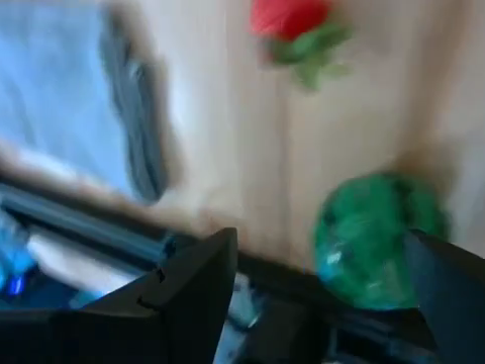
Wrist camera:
Is the grey-blue cloth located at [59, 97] on the gripper's right or left side? Answer in a sentence.
Answer:
To grasp the grey-blue cloth, the jaws have to slide left.
What's the distance from my viewpoint to the grey-blue cloth? No need to be exact. Answer in a sentence.
Answer:
From where the picture was taken, the grey-blue cloth is about 9 inches away.
